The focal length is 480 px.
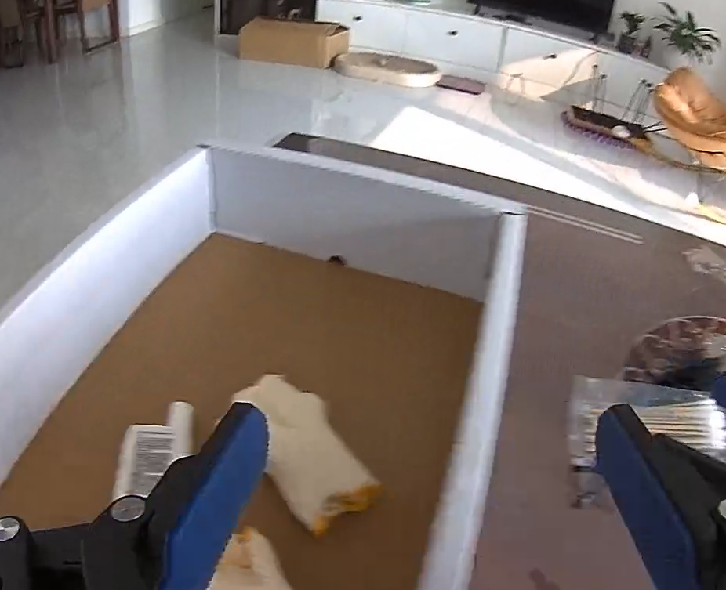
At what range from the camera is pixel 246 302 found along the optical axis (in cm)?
41.6

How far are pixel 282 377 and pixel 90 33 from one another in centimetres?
440.2

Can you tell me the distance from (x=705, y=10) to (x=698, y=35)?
0.184 m

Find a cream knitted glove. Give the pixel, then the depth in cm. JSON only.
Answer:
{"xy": [303, 455], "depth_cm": 28.8}

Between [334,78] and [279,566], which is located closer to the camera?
[279,566]

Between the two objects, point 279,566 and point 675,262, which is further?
point 675,262

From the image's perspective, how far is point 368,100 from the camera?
2.243 metres

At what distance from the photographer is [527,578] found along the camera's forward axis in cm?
24.9

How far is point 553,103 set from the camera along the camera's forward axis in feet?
8.149

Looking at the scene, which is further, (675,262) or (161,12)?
(161,12)

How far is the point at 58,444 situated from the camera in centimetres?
29.6

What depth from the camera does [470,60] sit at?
2555mm

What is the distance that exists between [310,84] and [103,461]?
2489 mm

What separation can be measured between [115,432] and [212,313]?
0.447 feet

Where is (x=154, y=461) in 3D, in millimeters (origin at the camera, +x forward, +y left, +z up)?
(279, 138, -107)

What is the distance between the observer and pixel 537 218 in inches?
21.98

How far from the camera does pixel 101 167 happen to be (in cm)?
181.3

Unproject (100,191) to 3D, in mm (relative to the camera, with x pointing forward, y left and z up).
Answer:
(1680, 1049, 393)
